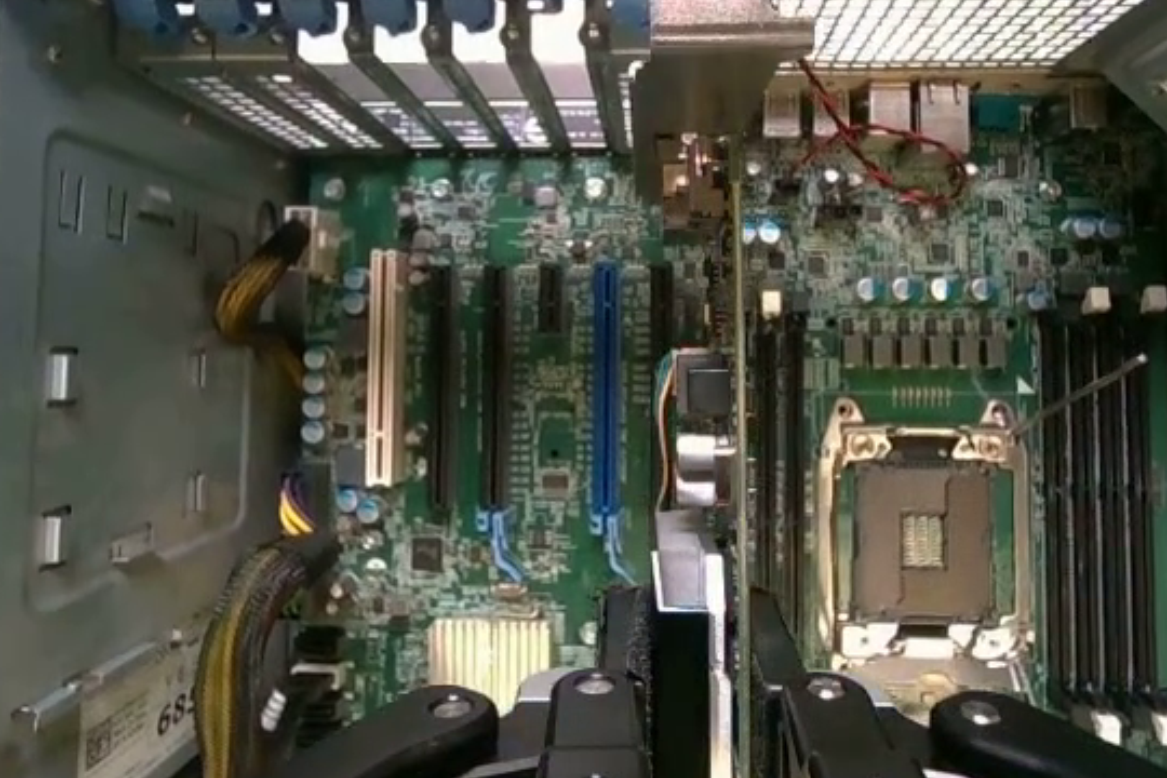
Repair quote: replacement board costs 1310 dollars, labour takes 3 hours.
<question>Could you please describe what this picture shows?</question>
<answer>It shows the inside of a desktop computer, with a green motherboard, expansion slots, a processor socket and bundled cables, and black gripper parts at the bottom edge.</answer>
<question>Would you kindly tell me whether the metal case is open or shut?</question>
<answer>The case is open.</answer>
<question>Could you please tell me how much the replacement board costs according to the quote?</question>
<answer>The replacement board costs 1310 dollars.</answer>
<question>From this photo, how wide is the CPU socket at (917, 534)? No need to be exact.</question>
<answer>Best guess: 0.08 m.</answer>
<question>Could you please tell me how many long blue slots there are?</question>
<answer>Just one.</answer>
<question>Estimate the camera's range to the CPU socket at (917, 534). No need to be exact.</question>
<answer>Its depth is about 0.31 m.</answer>
